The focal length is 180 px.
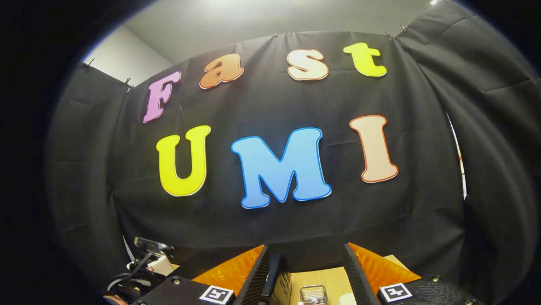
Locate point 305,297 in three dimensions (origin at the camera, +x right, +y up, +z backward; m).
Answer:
(0.077, -0.474, -0.332)

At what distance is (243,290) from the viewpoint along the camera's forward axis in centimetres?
6.7

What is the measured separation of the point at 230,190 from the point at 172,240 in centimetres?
44.0

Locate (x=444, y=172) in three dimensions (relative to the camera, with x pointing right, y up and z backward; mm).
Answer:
(726, -66, -455)

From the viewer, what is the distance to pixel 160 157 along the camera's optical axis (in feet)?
2.353

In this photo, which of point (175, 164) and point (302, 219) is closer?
point (302, 219)

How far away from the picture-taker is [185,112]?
2.441 ft

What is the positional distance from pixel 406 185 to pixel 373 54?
76.1 cm

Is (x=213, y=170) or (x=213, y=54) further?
(x=213, y=54)

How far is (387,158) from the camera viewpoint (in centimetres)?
56.1

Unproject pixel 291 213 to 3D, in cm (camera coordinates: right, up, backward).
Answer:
(7.1, -24.8, -58.8)

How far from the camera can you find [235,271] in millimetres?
92

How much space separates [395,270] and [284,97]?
70.7 cm

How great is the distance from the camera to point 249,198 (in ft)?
2.049

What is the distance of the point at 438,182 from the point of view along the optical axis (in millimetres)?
459

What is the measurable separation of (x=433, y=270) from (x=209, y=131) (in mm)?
1205

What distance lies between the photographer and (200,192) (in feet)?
2.156

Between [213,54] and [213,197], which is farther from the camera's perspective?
[213,54]

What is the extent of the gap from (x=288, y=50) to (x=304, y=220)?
0.891m

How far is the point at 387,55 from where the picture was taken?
64.4 centimetres

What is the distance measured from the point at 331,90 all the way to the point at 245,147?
439 mm
